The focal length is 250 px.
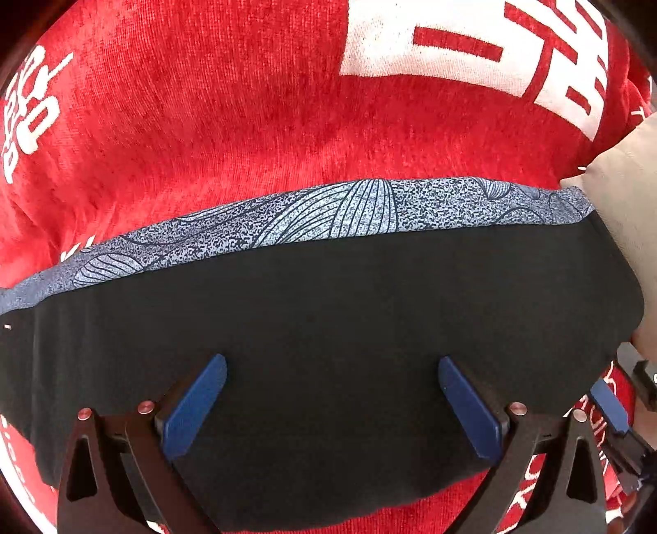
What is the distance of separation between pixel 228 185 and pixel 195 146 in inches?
1.67

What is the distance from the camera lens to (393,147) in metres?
0.18

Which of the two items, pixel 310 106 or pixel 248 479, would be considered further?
pixel 310 106

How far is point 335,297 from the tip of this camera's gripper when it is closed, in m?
0.03

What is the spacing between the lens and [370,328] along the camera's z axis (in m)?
0.14

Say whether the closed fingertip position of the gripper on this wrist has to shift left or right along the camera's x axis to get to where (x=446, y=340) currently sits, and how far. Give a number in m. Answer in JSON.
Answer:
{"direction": "right", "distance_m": 0.069}

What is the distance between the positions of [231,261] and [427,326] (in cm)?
12.9

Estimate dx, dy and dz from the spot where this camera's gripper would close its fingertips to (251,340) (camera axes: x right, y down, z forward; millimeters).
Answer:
(-44, 0, 6)

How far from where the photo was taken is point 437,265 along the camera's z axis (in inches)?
6.03

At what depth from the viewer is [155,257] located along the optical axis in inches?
6.31

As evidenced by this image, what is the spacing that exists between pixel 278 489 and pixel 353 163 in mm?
227

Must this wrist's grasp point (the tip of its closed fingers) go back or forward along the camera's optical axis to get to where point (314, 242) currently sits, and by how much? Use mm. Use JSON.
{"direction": "forward", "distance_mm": 31}

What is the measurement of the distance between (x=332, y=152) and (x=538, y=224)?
0.20 m

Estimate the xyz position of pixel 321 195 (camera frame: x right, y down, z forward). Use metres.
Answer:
(-0.006, -0.060, 0.174)

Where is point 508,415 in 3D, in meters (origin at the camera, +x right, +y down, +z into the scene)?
(0.063, 0.048, 0.063)

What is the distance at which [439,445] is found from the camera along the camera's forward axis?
0.384 feet

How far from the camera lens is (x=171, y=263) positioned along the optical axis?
158 millimetres

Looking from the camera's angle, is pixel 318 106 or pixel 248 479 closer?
pixel 248 479

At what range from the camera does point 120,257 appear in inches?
6.32

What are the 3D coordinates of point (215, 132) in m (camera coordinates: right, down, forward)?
(-0.082, -0.106, 0.146)

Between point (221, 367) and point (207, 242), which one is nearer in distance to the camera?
point (221, 367)

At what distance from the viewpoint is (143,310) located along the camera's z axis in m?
0.14

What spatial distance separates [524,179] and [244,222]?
0.27m

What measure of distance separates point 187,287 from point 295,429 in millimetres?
112

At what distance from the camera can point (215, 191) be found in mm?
175
